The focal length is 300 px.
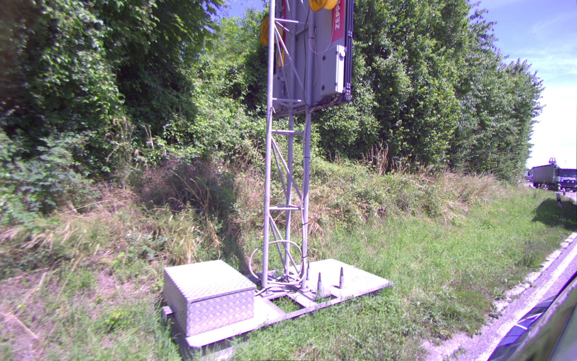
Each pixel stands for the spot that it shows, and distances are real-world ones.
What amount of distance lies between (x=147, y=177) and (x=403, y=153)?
7.69 meters

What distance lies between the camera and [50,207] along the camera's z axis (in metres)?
3.84

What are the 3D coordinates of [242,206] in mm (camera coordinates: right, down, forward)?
(-760, 505, 5330)

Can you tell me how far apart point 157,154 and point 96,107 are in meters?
1.25

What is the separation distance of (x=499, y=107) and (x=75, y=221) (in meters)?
19.9

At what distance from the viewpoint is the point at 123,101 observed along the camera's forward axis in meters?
5.43

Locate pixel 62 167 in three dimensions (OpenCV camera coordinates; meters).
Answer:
(-3.07, -0.13, 4.13)

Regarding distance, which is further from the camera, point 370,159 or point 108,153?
point 370,159

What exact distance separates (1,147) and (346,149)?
7.77 meters

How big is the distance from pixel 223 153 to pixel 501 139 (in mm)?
20407

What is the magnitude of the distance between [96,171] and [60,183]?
0.77 m

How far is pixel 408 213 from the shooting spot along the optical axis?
321 inches

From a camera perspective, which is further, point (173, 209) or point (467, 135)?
point (467, 135)

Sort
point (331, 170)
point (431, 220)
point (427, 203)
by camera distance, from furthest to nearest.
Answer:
point (427, 203) → point (431, 220) → point (331, 170)

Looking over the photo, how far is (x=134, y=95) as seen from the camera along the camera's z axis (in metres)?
5.76

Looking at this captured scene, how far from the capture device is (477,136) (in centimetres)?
1516

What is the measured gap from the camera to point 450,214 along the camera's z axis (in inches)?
358

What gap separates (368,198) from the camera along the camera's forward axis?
6.85 metres

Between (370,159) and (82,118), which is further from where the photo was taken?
(370,159)

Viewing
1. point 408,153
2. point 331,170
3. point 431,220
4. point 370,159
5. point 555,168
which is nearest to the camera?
point 331,170

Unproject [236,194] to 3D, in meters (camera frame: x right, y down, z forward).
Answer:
(-0.83, 0.29, 5.18)

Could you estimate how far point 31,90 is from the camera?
3937 millimetres

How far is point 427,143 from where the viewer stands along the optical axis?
31.1ft
